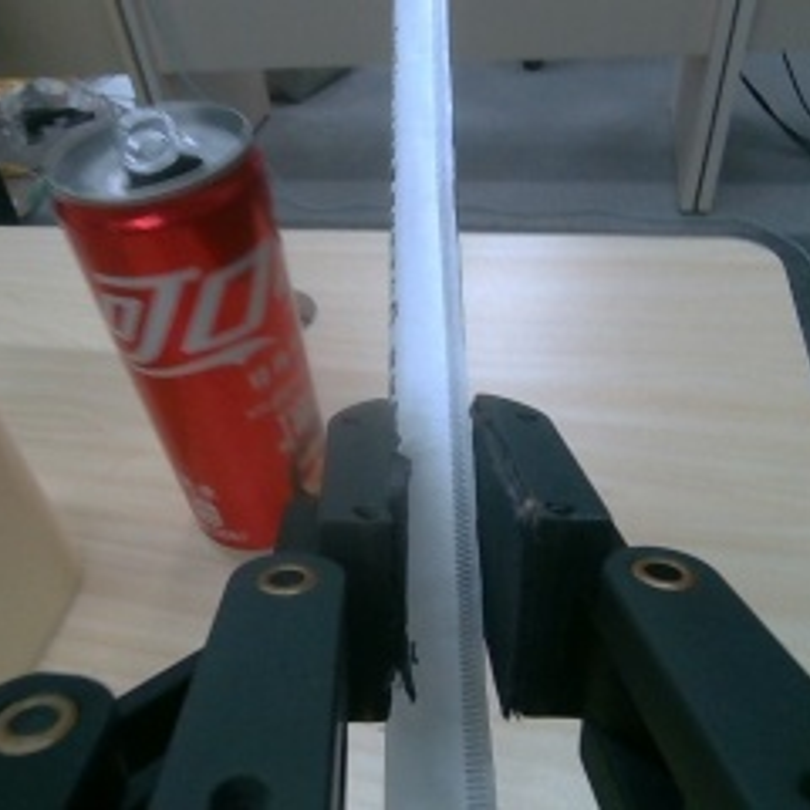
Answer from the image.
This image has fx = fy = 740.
If the two objects were actually the same size, which would look bigger in the image, the red drink can at (190, 322) or the long white strip at (430, 403)?
The long white strip.
If I tell a helper to swap the long white strip at (430, 403) with the red drink can at (190, 322), in which direction would they carry the long white strip at (430, 403) across the image, right or left?
Left.
Towing the red drink can at (190, 322) and the long white strip at (430, 403) away from the lens together, is the long white strip at (430, 403) the trailing one?
Yes.
To guide a person at the camera from the red drink can at (190, 322) to the long white strip at (430, 403), do I say go right or left?
Right.
